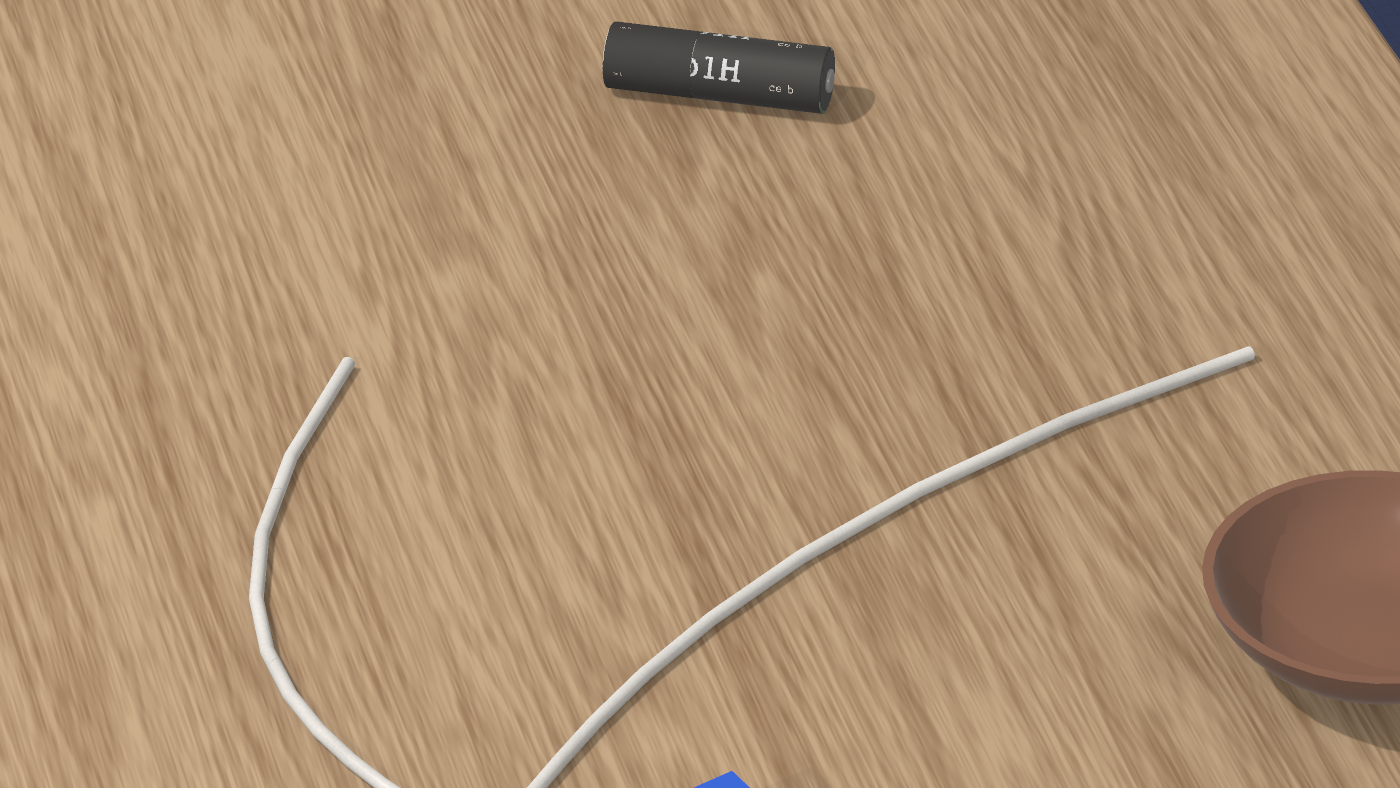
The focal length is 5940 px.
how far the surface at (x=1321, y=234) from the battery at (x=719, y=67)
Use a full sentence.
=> The surface at (x=1321, y=234) and the battery at (x=719, y=67) are 0.20 meters apart.
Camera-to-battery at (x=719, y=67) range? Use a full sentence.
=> The battery at (x=719, y=67) lies at roughly 1.84 meters from the camera.
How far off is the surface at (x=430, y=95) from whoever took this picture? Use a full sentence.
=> Seen from the camera, the surface at (x=430, y=95) lies at a depth of 1.86 meters.
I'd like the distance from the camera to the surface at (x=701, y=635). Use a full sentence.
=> The estimated depth of the surface at (x=701, y=635) from the camera is 1.64 meters.
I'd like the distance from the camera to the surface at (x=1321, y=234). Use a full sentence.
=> Measured from the camera, the surface at (x=1321, y=234) is 1.79 meters away.
